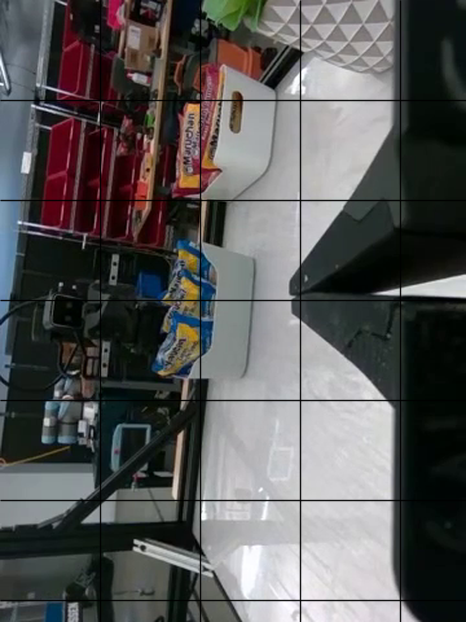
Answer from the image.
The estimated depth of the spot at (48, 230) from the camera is 417.1 cm.
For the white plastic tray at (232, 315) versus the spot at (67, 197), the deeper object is the spot at (67, 197).
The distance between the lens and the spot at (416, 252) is 6.9 cm.
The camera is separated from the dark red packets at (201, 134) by 58.4 cm.
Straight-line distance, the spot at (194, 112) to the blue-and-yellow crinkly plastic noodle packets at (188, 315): 32.6 cm.
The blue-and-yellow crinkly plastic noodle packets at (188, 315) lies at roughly 57.7 cm from the camera.
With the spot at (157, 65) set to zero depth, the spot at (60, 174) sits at 99.8 cm.
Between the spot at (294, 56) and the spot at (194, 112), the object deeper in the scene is the spot at (194, 112).
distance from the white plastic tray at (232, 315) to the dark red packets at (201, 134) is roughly 24.9 cm
